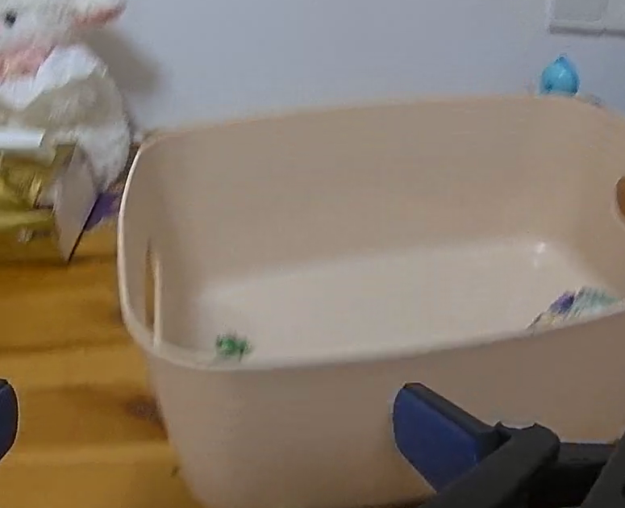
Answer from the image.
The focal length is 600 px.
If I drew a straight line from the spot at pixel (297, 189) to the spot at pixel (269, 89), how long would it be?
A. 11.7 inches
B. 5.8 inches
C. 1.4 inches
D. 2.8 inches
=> A
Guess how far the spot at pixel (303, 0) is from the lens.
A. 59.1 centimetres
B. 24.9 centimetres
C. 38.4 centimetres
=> A
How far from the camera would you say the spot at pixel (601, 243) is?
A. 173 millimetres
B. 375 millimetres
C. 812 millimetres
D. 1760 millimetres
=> B
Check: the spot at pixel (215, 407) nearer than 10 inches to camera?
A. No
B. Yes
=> B
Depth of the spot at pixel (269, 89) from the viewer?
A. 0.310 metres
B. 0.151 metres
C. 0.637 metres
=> C
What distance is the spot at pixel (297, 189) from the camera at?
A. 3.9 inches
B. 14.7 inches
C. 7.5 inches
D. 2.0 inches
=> B
